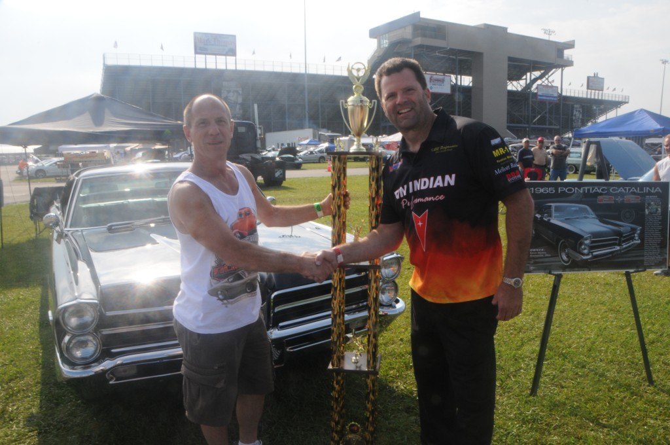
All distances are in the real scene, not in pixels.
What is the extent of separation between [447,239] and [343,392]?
3.41 feet

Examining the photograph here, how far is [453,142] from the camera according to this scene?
2084mm

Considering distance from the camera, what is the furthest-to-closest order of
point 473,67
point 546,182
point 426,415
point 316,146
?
point 473,67
point 316,146
point 546,182
point 426,415

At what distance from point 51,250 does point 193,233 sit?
9.38 feet

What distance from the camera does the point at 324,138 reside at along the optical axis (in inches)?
1881

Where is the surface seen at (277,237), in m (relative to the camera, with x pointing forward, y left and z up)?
(3.88, 0.47, -0.13)

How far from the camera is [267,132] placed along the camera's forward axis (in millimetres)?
58312

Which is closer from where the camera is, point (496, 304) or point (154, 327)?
point (496, 304)

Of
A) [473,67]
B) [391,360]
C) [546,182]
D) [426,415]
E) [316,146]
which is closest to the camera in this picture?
[426,415]

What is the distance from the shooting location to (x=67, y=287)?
283 cm

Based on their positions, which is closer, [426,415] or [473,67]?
[426,415]

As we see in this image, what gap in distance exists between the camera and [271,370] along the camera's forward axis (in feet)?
7.91

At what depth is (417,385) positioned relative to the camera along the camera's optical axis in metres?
2.51

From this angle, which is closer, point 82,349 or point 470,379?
point 470,379

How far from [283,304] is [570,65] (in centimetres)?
6885

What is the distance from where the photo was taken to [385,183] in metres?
2.43

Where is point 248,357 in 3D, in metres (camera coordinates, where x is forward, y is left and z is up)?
(2.31, 0.42, -0.66)

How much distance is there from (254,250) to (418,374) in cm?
109

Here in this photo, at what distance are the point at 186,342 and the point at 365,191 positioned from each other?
527 inches

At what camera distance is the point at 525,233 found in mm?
2016

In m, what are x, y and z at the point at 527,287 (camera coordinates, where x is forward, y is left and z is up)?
(5.65, -2.28, -0.77)

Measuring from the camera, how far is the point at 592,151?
13.7 meters

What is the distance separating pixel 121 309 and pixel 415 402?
6.55 feet
